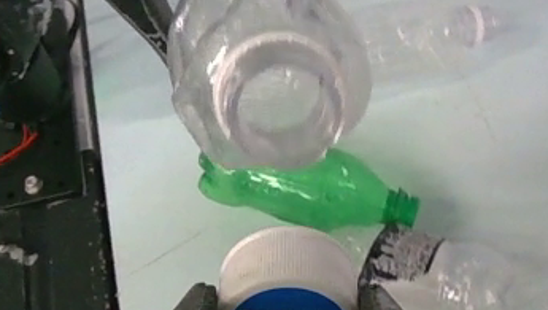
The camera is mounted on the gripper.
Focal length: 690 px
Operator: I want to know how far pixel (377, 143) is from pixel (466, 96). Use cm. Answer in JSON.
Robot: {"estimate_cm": 8.7}
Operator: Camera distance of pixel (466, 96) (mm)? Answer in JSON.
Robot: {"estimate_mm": 567}
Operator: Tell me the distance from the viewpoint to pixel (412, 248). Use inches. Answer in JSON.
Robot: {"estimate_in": 17.3}
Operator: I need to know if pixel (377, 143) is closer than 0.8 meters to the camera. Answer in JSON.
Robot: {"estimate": true}
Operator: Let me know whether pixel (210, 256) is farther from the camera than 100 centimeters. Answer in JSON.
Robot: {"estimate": false}
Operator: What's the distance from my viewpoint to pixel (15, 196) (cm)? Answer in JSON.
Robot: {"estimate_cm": 54.1}
